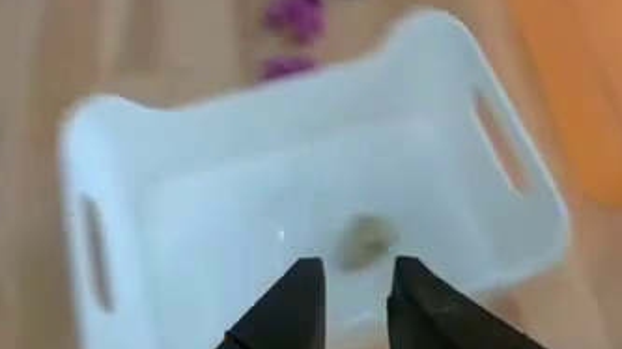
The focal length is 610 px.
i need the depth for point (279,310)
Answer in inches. About 3.2 in.
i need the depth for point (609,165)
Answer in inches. About 12.0 in.
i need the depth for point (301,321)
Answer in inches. About 3.1 in.
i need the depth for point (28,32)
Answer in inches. About 16.3 in.
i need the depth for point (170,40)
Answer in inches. About 15.9 in.
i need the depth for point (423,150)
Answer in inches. About 13.6 in.
